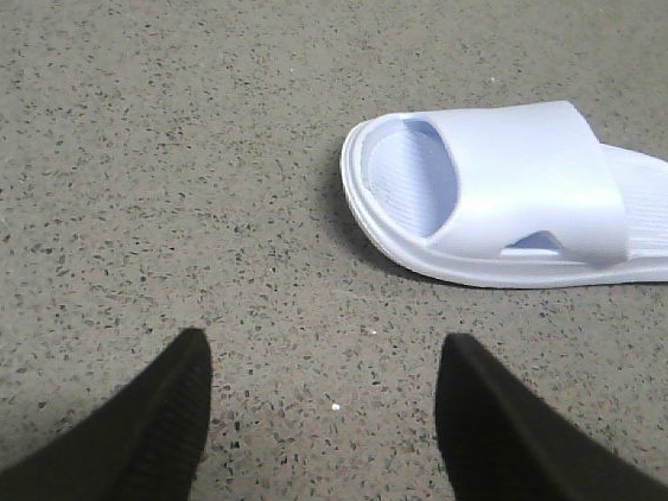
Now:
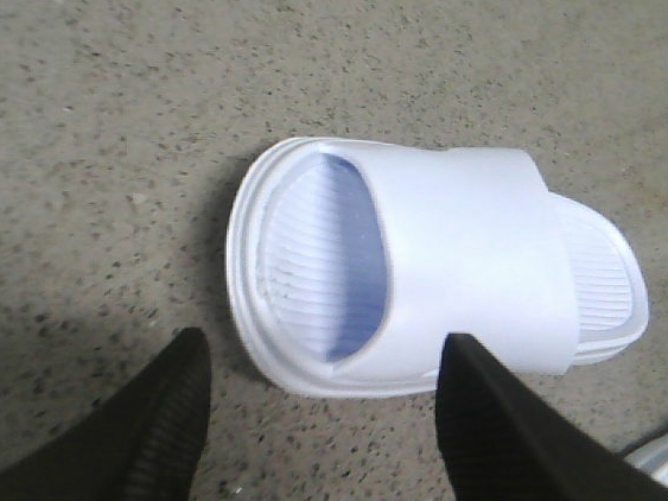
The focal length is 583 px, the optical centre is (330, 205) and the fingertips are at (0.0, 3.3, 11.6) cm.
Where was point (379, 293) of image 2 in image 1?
[454, 195]
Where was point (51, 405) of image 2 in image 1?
[247, 268]
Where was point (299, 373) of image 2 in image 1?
[403, 243]
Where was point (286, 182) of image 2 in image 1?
[377, 134]
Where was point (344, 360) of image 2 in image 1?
[433, 234]
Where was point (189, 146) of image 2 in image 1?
[311, 131]
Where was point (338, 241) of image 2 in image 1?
[423, 174]
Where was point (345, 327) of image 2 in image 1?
[434, 218]
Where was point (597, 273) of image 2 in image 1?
out of view
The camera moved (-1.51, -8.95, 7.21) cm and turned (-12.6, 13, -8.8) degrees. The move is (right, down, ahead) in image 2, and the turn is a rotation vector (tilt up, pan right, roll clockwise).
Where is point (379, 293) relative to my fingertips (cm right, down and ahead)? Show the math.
Match in image 1: (454, 195)
Lens distortion: small
With the camera's turn undone = (454, 195) rotated by (12.6, -13, 8.8) degrees = (331, 75)
Shift in y = 75 − 293 = -218 px
Pixels from centre = 75 − 205 = -130 px
Depth = (focal length × move down − pixels from centre × move ahead) / shift = (583 × (-8.95) − (-130) × 7.21) / (-218) = (-5217.85 − (-937.3)) / (-218) = -4280.55 / (-218) = 19.6 cm
Right of the camera = (x − centre x) × depth / focal length = (379 − 330) × 19.6 / 583 = 1.6 cm
Down from the camera = (y − centre y) × depth / focal length = (293 − 205) × 19.6 / 583 = 3.0 cm
From the fingertips = (right, down, depth) − fingertips = (1.6, 3.0, 19.6) − (0.0, 3.3, 11.6) = (1.6, -0.3, 8.0) cm
If I closed now, would that point be between the fingertips? no
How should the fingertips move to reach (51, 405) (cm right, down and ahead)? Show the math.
Match in image 1: (247, 268)
Lens distortion: small
With the camera's turn undone = (247, 268) rotated by (12.6, -13, 8.8) degrees = (105, 114)
Shift in y = 114 − 405 = -291 px
Pixels from centre = 114 − 205 = -91 px
Depth = (focal length × move down − pixels from centre × move ahead) / shift = (583 × (-8.95) − (-91) × 7.21) / (-291) = (-5217.85 − (-656.11)) / (-291) = -4561.74 / (-291) = 15.7 cm
Right of the camera = (x − centre x) × depth / focal length = (51 − 330) × 15.7 / 583 = -7.5 cm
Down from the camera = (y − centre y) × depth / focal length = (405 − 205) × 15.7 / 583 = 5.4 cm
From the fingertips = (right, down, depth) − fingertips = (-7.5, 5.4, 15.7) − (0.0, 3.3, 11.6) = (-7.5, 2.1, 4.1) cm
If I closed now, would that point be between the fingertips? no
